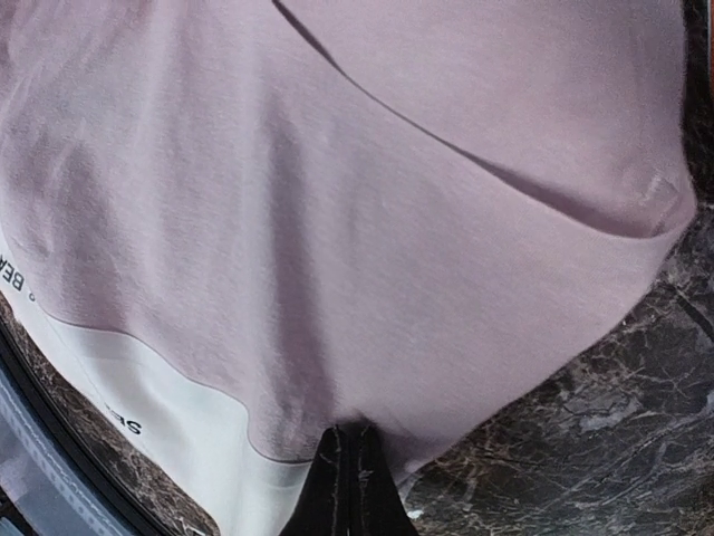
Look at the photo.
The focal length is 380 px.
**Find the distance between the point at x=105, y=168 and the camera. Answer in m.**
0.10 m

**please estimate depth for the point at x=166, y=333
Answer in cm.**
11 cm

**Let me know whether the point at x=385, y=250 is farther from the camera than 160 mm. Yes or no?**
No

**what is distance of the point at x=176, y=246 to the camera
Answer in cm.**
10 cm

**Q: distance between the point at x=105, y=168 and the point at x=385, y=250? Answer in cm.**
9 cm

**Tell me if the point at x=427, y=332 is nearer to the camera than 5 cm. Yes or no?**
No

